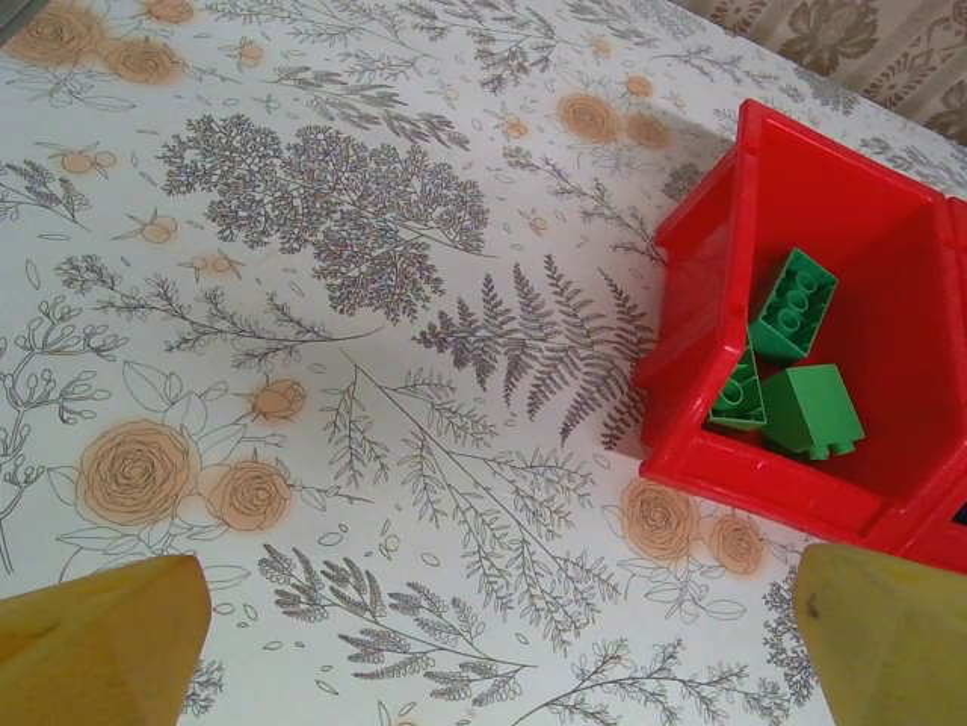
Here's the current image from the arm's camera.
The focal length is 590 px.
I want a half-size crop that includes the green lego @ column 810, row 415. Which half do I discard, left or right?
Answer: left
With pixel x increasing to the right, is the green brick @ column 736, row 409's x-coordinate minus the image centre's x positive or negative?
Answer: positive
